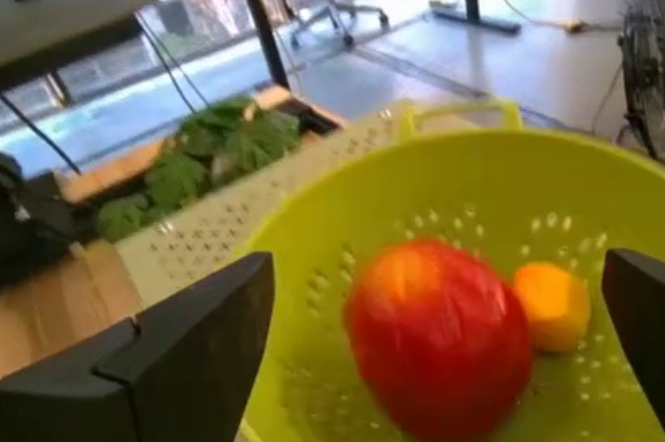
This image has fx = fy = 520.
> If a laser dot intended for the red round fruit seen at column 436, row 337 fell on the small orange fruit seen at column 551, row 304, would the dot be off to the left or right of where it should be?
right
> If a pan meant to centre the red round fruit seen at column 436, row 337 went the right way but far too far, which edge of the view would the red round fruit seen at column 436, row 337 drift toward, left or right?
left
